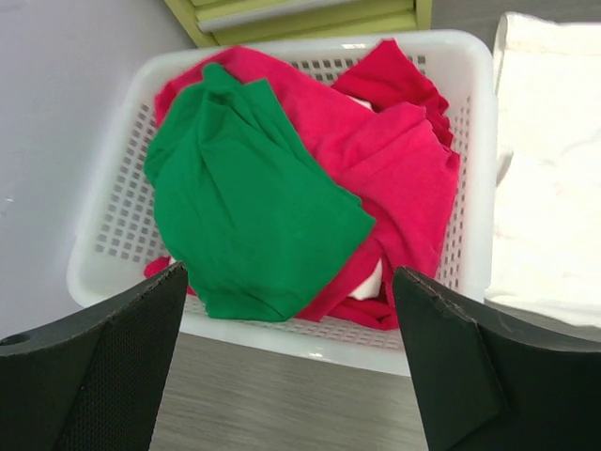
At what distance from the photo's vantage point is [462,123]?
0.29 metres

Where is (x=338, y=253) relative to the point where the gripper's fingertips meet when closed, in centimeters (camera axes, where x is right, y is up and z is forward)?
(3.1, -0.1, 12.9)

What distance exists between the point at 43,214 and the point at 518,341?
0.37 metres

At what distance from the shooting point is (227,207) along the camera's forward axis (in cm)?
31.0

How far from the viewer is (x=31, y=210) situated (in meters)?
0.31

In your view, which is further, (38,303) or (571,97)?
(571,97)

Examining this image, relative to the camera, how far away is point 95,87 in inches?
14.10

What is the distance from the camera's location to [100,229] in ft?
1.17

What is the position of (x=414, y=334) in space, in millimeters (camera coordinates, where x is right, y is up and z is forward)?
(38, -36, 123)

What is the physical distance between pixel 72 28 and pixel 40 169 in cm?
13.2

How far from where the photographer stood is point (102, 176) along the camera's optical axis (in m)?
0.36

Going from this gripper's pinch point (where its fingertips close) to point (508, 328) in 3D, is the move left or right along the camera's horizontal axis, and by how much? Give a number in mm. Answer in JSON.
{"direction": "right", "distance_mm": 50}

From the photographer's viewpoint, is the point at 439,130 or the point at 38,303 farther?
the point at 38,303

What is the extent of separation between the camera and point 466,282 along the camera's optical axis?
0.767ft

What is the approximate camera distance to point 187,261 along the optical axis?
1.169ft

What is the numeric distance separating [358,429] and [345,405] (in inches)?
0.87

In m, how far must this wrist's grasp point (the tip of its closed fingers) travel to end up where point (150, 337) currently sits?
0.06

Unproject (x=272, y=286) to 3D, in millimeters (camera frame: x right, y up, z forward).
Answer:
(-23, -47, 295)

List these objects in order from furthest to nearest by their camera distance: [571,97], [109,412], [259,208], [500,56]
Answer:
[500,56] > [571,97] > [259,208] > [109,412]

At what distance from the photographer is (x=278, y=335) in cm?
26.1

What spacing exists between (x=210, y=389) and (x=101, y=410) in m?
0.31

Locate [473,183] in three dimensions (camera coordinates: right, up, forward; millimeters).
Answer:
(118, 30, 252)

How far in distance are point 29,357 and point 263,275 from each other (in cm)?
24.0

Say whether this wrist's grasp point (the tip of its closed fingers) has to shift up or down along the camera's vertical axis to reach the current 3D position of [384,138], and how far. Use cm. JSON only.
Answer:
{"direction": "up", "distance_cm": 8.7}

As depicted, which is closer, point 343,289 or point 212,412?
point 343,289

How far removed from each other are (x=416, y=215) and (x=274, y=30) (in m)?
0.30

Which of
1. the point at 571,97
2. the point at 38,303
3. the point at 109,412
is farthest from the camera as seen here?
the point at 571,97
